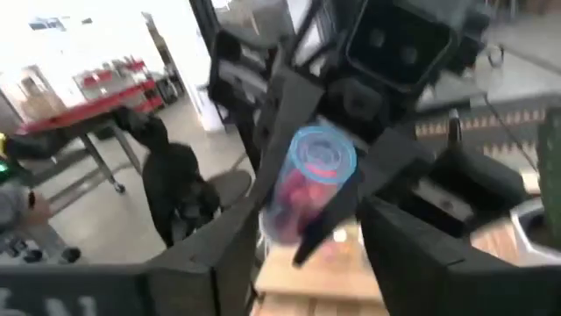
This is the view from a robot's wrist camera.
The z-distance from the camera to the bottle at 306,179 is 0.09 metres.
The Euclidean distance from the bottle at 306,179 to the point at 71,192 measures 3.67 metres.
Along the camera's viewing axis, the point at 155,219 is 1.62 metres out.
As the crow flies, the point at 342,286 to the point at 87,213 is 3.73 metres.
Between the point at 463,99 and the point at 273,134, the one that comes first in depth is the point at 273,134.
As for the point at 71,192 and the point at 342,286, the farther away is the point at 71,192.
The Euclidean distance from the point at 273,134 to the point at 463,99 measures 1.01 metres.
